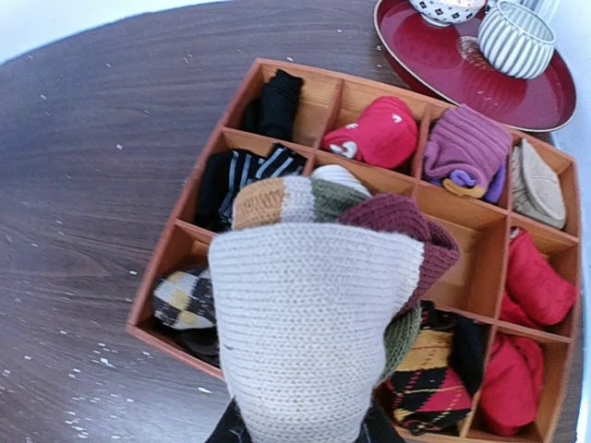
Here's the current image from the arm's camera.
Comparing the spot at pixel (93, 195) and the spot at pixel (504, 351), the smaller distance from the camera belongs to the spot at pixel (504, 351).
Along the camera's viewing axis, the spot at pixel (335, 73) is 10.4 inches out.
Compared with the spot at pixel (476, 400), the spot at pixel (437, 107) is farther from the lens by 3.6 inches.
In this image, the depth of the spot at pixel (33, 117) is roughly 14.0 inches.
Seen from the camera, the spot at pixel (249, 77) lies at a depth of 10.7 inches.
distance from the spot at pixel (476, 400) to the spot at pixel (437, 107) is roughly 9.4 inches
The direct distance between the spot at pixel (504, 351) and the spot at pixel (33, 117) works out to 25.7 inches.
